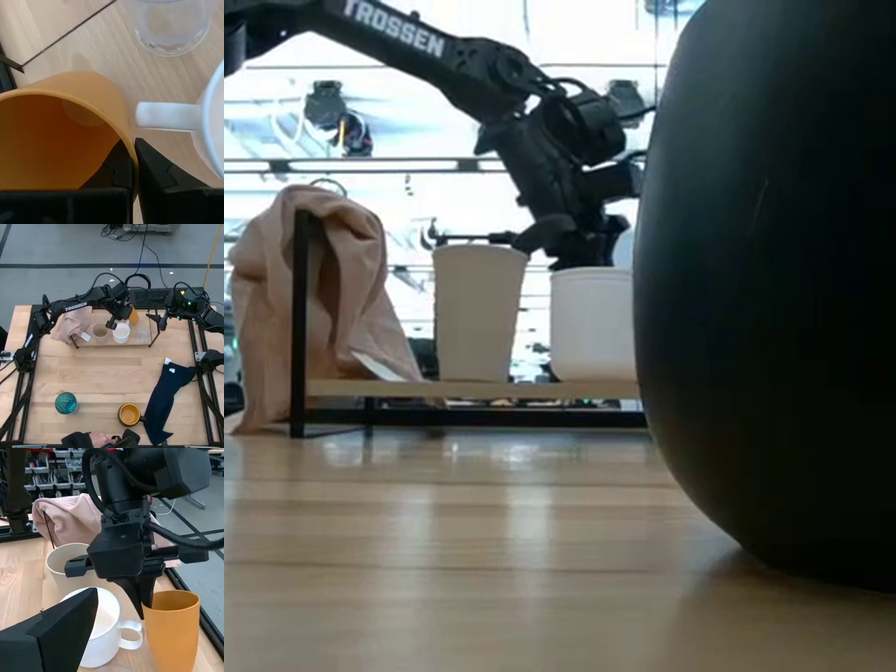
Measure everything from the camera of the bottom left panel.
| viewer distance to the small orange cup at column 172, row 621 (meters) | 0.230 |
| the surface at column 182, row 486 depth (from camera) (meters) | 0.169 |
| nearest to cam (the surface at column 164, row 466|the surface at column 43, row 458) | surface at column 164, row 466 |
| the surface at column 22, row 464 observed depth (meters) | 0.499 |
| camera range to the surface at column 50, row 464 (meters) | 2.031 |
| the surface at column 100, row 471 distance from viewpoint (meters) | 0.236 |
